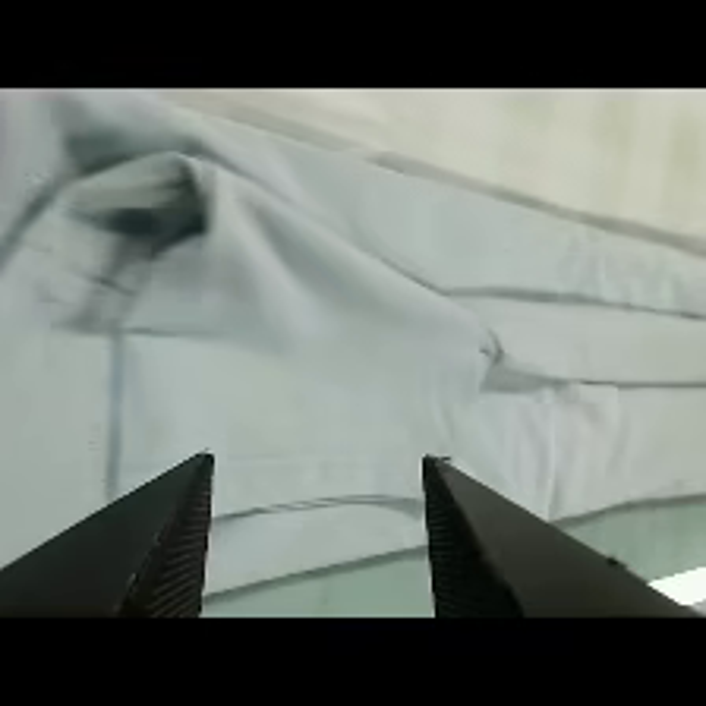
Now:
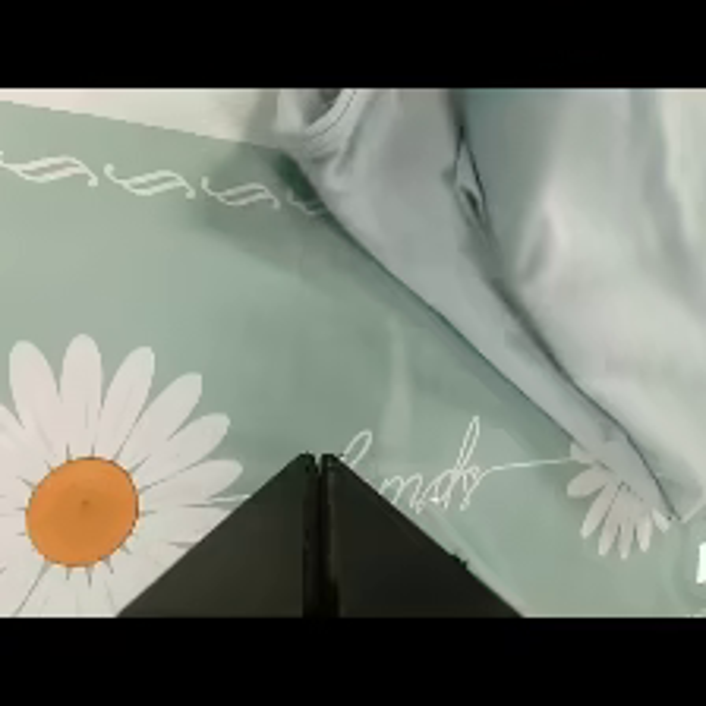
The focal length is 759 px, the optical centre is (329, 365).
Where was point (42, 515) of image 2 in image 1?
out of view
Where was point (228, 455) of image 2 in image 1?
out of view
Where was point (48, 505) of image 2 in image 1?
out of view
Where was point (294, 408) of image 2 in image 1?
out of view
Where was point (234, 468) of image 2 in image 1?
out of view
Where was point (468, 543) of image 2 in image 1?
out of view
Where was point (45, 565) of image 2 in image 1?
out of view
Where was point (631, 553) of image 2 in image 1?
out of view
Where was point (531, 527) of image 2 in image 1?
out of view
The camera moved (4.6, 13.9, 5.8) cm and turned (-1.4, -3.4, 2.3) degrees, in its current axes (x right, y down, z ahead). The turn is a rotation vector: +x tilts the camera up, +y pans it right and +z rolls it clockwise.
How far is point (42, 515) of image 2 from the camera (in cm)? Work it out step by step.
In image 1: out of view, so can't triangulate
Estimated depth: about 25.2 cm
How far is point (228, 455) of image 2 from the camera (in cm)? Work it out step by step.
In image 1: out of view, so can't triangulate
Estimated depth: about 28.8 cm
